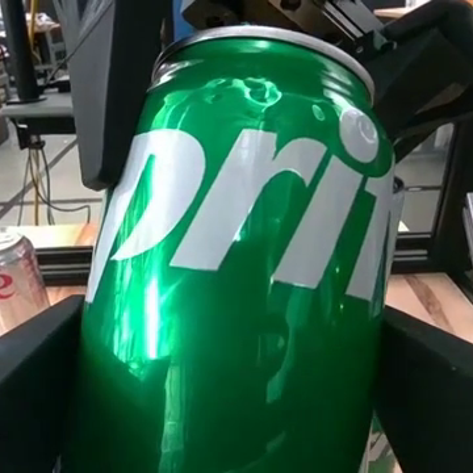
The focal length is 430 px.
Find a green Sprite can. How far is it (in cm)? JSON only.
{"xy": [238, 277], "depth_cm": 7.1}
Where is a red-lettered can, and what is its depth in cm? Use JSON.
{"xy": [1, 260], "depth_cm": 42.7}
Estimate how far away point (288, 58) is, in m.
0.084
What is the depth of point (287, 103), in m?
0.079
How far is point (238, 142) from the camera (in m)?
0.076
